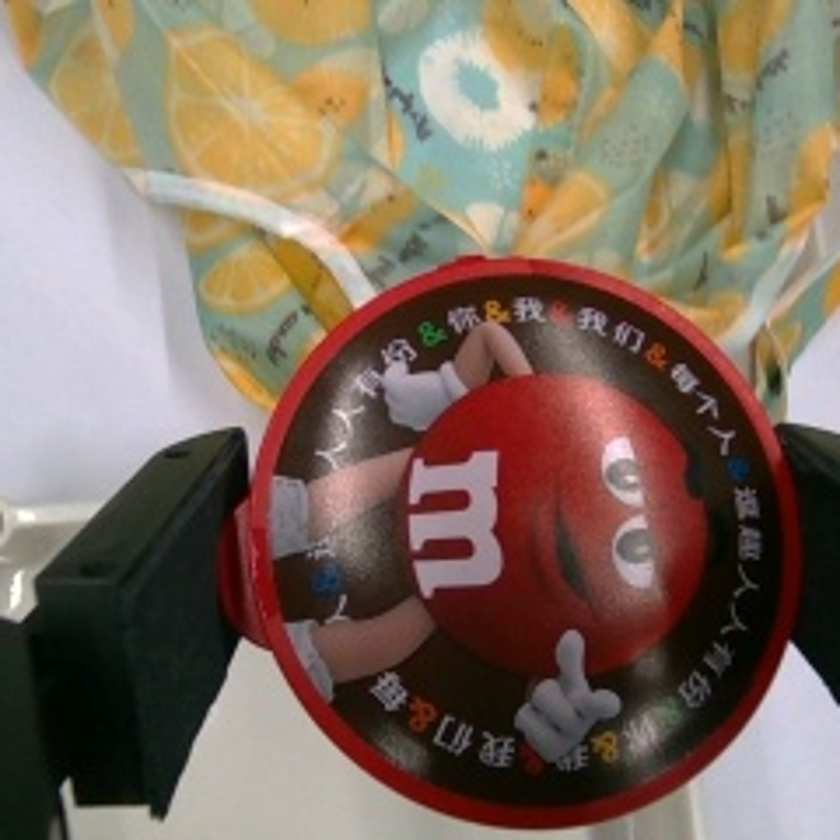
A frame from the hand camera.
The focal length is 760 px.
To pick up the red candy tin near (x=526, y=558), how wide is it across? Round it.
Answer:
6cm
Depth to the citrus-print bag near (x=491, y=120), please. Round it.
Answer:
27cm
